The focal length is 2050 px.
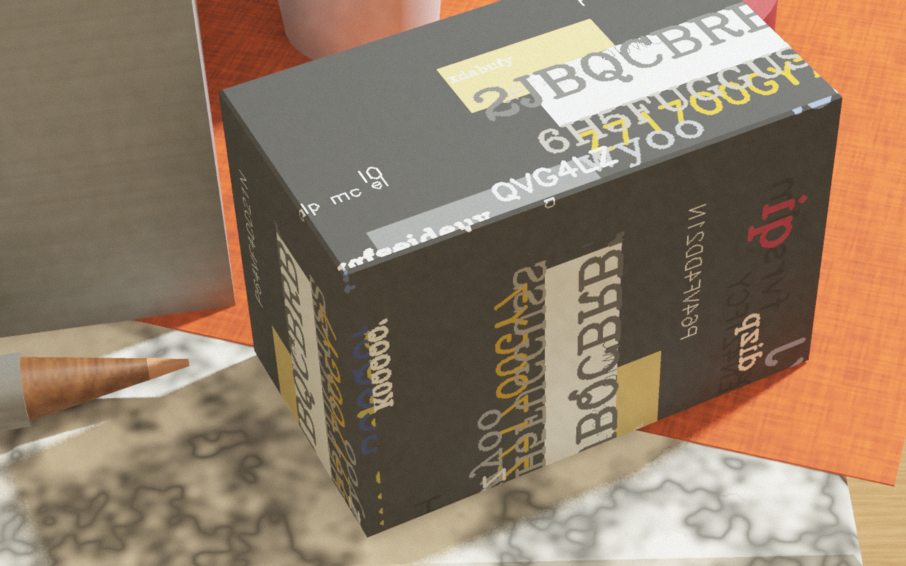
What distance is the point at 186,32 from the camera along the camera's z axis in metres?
0.47

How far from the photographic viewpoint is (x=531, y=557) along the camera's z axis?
466mm

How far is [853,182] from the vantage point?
1.818ft

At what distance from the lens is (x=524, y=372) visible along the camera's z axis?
0.46 m

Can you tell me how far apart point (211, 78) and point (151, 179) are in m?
0.11

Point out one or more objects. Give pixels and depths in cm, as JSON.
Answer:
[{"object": "box", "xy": [526, 234], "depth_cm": 43.0}]

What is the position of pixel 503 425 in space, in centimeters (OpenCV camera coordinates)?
(1.2, 3.2, 46.7)

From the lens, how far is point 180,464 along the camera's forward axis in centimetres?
48.9

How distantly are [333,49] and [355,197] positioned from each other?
0.17m

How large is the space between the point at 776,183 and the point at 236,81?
0.20 m

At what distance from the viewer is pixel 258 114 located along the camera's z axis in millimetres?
449

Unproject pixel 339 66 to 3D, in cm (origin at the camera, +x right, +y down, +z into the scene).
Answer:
(-2.5, -4.9, 46.1)

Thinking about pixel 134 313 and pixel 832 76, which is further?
pixel 832 76

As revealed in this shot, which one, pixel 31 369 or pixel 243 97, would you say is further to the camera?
pixel 31 369

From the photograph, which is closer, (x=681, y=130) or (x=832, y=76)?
(x=681, y=130)

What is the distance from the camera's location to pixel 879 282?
1.726 feet

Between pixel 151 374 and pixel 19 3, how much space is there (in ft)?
0.32

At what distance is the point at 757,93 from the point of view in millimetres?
449
